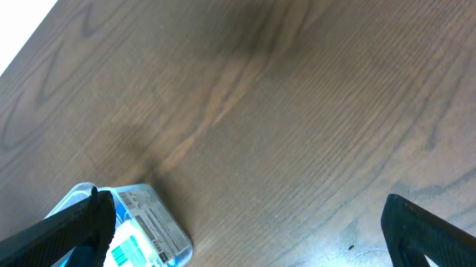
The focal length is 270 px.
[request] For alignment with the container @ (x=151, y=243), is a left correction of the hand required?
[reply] Yes.
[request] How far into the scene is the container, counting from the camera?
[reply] Approximately 10.8 inches.
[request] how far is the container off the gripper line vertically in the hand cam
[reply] Down 6.4 inches.
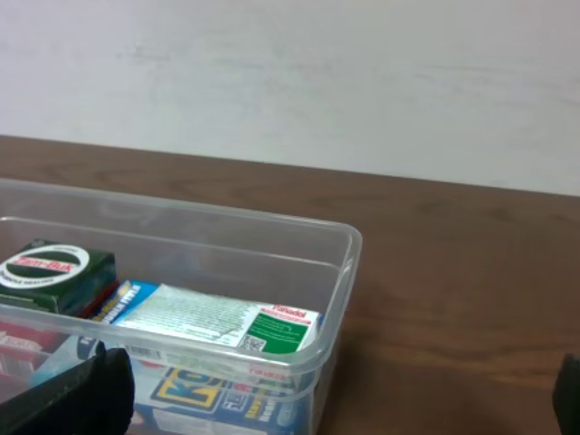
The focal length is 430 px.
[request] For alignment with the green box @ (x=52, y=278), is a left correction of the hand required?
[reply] Yes.
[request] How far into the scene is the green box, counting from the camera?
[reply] Approximately 11.5 inches.
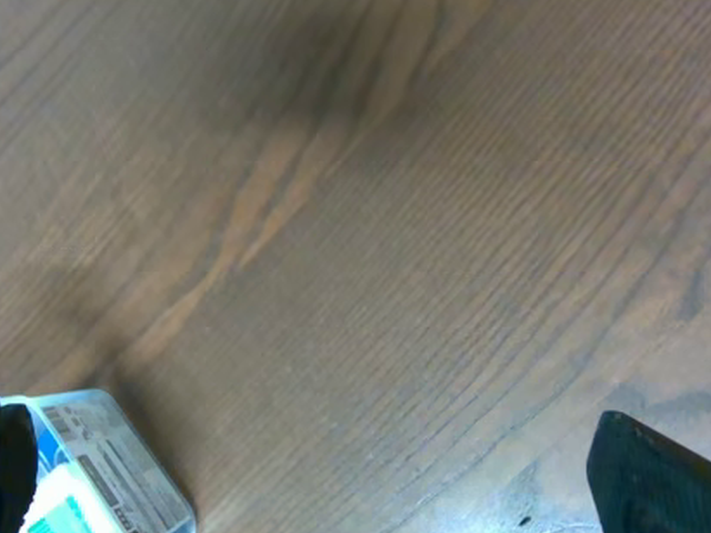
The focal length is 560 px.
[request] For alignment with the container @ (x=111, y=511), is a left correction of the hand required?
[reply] Yes.
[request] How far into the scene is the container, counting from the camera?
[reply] Approximately 10.8 inches.
